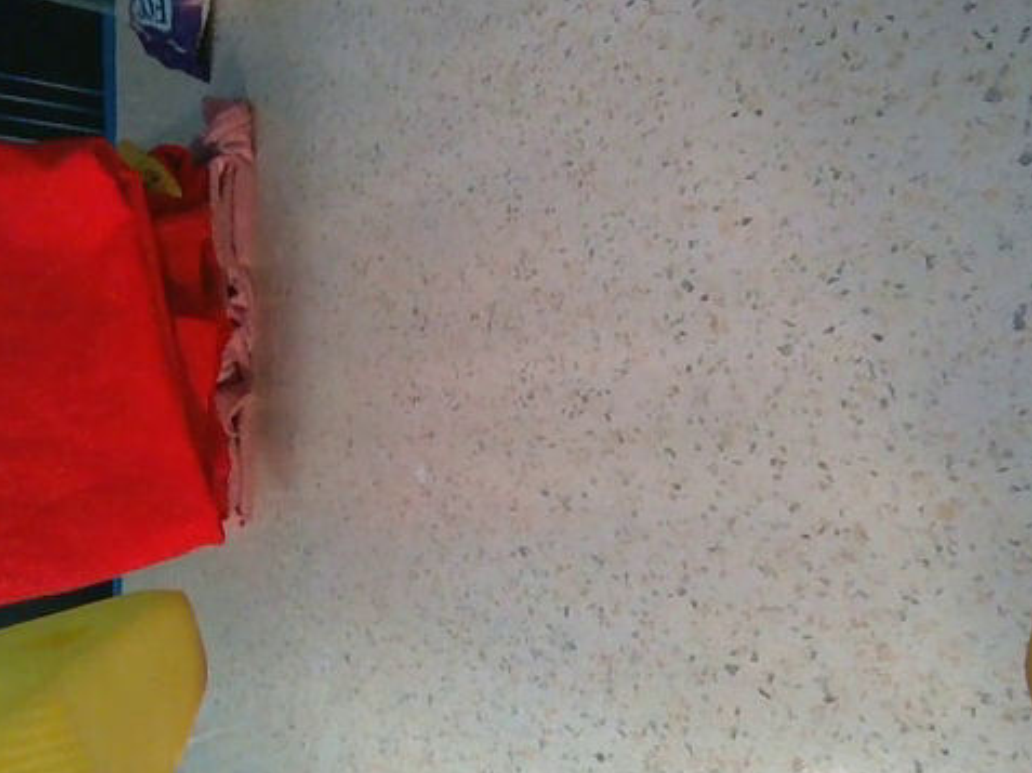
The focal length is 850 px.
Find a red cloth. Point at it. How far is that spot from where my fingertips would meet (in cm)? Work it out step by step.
Where the fingertips would meet: at (612, 633), depth ~ 9.3 cm
Red cloth: at (65, 319), depth ~ 41.1 cm
Ahead = object depth - fingertip depth = 41.1 - 9.3 = 31.8 cm
Right of the fingertips ~ -26.3 cm
Down from the fingertips ~ -3.4 cm
Distance = sqrt(ahead**2 + right**2 + down**2) = sqrt(31.8**2 + (-26.3)**2 + (-3.4)**2) = 41.4 cm
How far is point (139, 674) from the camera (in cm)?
8.3
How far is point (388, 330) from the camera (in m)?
0.386
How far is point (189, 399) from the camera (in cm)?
44.6
